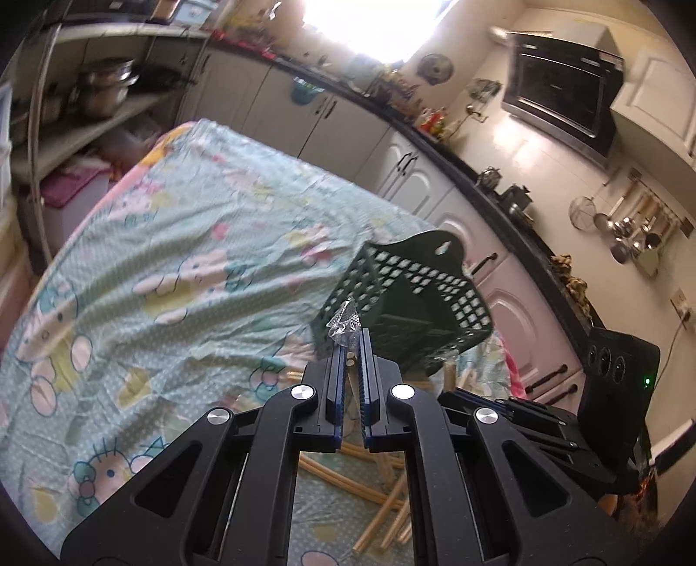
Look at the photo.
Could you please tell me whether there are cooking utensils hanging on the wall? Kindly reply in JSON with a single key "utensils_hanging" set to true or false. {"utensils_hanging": true}
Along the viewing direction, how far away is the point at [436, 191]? 101.6 cm
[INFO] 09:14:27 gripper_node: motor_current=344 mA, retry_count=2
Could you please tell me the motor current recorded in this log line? 344 mA
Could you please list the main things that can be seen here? I can see a black gripper, a green basket, wooden sticks, a patterned cloth, cabinets, a dark counter, metal pots on a shelf and hanging utensils.
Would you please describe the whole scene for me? This is a tilted view of a kitchen, with a table or similar surface covered by a light blue cloth printed with cartoon characters. A dark green perforated basket and some light wooden sticks lie on the cloth, near the black jaws of a gripper. Behind them are pale cabinets under a dark counter, a bright window, and utensils hanging on the wall.
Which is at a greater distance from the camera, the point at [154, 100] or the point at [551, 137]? the point at [551, 137]
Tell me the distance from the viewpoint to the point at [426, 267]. 28.0 cm
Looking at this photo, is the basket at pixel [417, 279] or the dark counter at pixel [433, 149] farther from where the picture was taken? the dark counter
